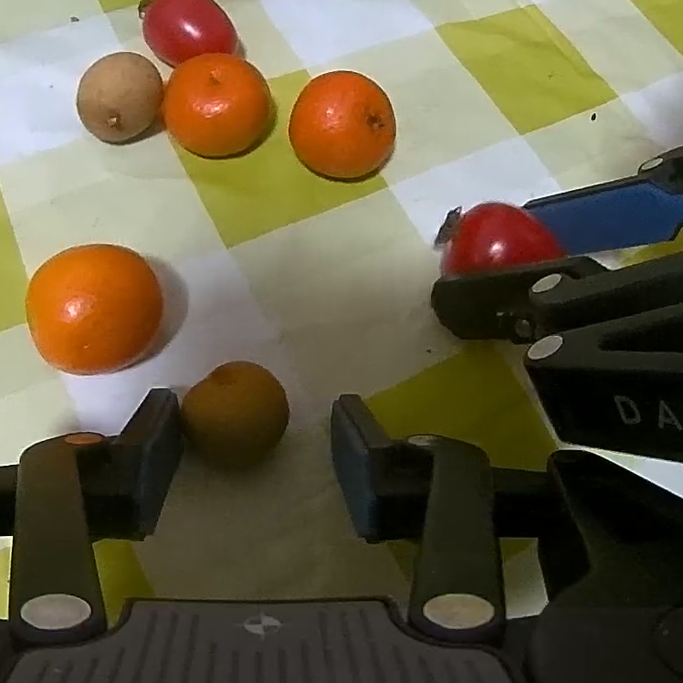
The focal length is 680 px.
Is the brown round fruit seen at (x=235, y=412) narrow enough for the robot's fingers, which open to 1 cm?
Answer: No
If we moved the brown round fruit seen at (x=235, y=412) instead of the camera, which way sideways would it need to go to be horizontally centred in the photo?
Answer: Right
